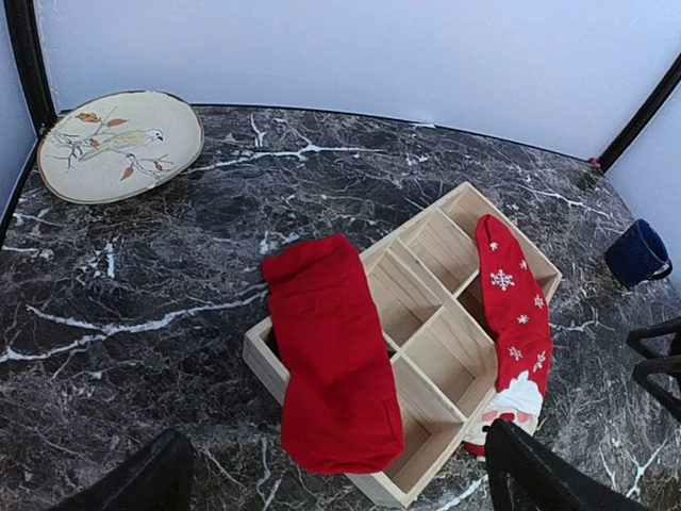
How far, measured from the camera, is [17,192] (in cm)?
31.3

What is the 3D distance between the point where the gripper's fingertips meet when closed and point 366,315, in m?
0.173

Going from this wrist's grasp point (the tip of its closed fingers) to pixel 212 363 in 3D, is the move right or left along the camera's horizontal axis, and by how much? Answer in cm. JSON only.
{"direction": "left", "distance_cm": 9.7}

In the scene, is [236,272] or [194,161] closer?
[236,272]

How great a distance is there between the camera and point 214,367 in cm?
27.0

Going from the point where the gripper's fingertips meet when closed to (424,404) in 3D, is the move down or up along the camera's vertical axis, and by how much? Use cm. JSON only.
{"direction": "down", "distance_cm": 6.2}

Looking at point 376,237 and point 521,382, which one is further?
point 376,237

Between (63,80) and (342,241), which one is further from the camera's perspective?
(63,80)

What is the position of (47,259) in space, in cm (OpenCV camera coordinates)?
(-27.0, 0.2, 27.5)

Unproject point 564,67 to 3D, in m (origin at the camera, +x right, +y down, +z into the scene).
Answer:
(0.430, -0.349, 0.517)

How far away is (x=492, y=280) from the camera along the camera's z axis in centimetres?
32.1

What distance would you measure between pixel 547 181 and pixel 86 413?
2.399 ft

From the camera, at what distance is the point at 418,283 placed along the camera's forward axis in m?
0.319

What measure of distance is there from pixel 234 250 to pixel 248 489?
0.686 feet

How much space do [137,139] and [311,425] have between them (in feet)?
1.178

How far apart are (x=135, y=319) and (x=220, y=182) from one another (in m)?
0.177

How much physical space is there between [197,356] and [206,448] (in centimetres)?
7.4

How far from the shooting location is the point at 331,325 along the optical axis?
253 millimetres

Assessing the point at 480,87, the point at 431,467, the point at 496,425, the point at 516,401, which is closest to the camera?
the point at 496,425

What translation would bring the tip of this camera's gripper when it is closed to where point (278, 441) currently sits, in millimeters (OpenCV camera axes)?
(-42, 86, 159)

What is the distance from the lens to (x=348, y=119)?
0.509 metres

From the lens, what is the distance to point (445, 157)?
0.521 metres

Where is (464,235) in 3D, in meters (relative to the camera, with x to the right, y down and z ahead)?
(0.131, -0.021, 0.346)

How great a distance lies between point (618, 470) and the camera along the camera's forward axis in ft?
0.940

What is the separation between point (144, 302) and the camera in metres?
0.283

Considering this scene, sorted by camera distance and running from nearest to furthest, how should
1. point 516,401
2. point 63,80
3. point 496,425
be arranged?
point 496,425 → point 516,401 → point 63,80

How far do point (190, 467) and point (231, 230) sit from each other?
0.279 m
